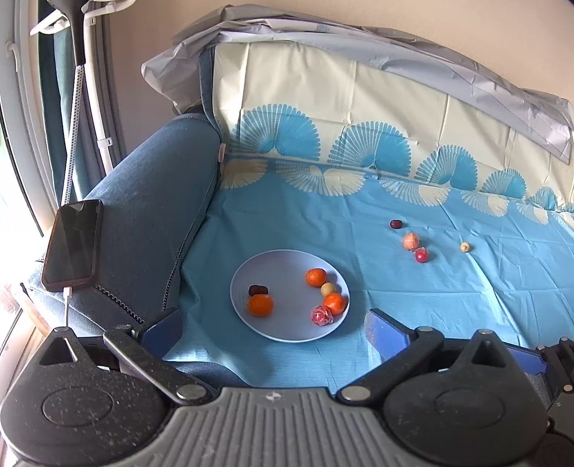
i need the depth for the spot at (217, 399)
approximately 56 mm
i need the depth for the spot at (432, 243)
approximately 617 mm
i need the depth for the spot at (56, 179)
approximately 737 mm
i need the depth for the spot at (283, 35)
approximately 622 mm
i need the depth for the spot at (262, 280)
approximately 479 mm
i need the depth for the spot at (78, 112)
approximately 548 mm
